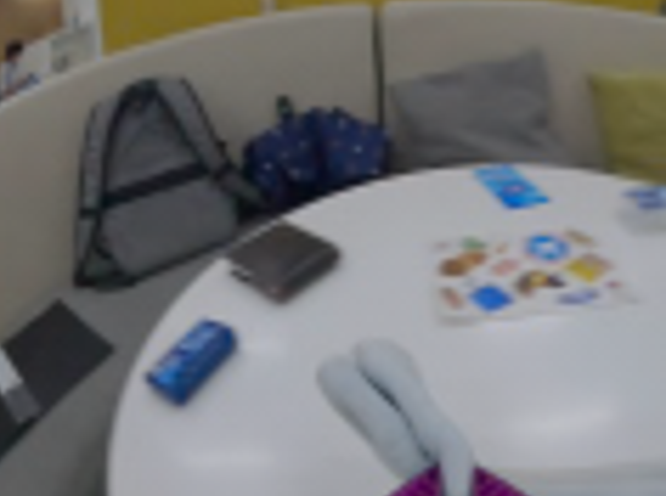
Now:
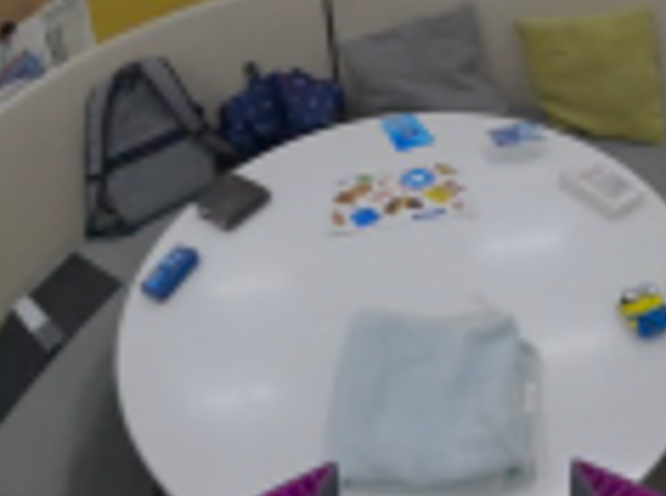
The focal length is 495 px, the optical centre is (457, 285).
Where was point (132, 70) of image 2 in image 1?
[145, 88]
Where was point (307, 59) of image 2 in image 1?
[350, 98]
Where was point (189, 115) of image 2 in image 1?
[209, 149]
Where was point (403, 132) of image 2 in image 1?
[507, 187]
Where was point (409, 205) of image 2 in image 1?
[547, 283]
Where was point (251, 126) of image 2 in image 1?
[283, 170]
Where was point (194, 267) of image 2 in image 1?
[229, 354]
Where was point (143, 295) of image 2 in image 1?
[150, 391]
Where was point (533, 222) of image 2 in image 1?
out of view
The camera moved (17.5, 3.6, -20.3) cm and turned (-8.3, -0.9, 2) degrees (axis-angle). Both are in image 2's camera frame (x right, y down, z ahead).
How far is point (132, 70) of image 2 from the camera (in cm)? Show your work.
Match in image 1: (145, 88)
Lens distortion: too large to triangulate
Depth ≈ 105.5 cm
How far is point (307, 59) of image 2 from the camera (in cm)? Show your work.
Match in image 1: (350, 98)
Lens distortion: too large to triangulate
Depth ≈ 139.0 cm
